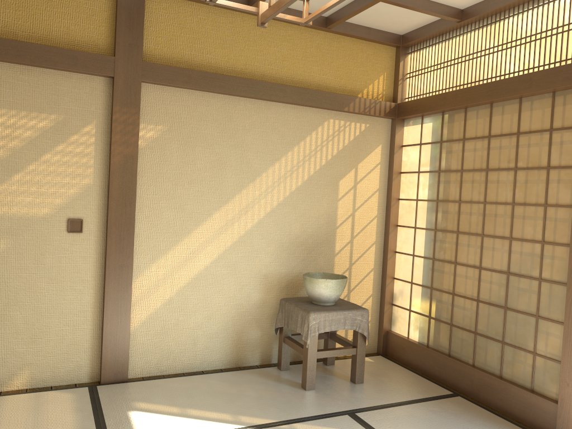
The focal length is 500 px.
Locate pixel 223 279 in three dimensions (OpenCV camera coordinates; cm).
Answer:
(-51, 53, 404)

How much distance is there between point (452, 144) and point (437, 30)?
983 millimetres

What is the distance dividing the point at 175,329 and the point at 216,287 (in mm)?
449

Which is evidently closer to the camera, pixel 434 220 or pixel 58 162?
pixel 58 162

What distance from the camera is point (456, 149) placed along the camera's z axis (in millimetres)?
4039

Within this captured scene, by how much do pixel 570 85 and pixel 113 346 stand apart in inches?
140

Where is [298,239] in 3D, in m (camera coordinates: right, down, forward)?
(0.10, 0.22, 4.32)

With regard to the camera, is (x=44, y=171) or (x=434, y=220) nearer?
(x=44, y=171)

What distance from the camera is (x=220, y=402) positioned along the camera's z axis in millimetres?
3394

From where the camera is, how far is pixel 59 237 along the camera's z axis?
350cm

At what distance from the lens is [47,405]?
3196 mm

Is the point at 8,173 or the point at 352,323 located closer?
the point at 8,173

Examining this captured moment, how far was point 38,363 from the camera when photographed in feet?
11.4

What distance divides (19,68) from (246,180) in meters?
1.79

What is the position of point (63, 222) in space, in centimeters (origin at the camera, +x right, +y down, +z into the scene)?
(-157, 6, 351)

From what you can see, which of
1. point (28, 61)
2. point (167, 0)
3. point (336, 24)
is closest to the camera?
point (28, 61)

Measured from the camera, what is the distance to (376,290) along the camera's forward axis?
15.5 ft

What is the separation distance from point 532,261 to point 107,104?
10.4 feet

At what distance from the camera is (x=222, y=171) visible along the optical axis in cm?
399

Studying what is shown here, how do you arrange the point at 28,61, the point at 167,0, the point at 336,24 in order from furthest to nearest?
1. the point at 336,24
2. the point at 167,0
3. the point at 28,61

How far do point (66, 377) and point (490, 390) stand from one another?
3.07m

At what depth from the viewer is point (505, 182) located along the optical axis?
142 inches

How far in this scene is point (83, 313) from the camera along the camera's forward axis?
3598 millimetres
